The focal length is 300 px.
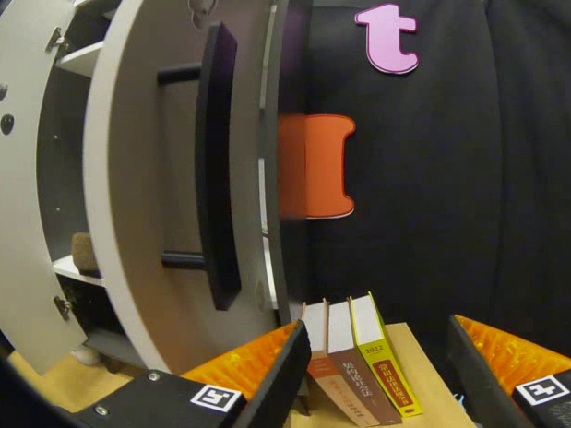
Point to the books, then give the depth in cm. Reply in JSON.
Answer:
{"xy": [362, 362], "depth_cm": 37.9}

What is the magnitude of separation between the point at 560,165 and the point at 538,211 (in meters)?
0.185

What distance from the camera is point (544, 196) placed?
24.64 inches

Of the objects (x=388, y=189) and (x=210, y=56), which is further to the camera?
(x=388, y=189)

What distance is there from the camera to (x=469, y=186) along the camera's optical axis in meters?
0.776

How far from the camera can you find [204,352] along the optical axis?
18.0 centimetres

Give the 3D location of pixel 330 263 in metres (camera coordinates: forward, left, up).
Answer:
(0.877, -0.132, -0.171)

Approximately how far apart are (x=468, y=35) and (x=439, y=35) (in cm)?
11.7

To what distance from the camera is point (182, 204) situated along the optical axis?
0.175m

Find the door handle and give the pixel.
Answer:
(216, 163)

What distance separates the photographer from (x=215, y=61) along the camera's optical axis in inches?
4.51

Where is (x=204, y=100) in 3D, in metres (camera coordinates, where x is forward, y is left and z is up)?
(0.113, 0.037, 0.052)

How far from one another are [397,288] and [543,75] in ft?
3.080

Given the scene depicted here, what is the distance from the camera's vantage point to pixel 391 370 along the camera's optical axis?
0.389 meters

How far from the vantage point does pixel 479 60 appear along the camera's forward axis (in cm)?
71.4

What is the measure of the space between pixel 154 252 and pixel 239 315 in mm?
160

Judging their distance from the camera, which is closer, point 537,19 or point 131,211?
point 131,211

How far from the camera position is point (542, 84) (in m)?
0.563
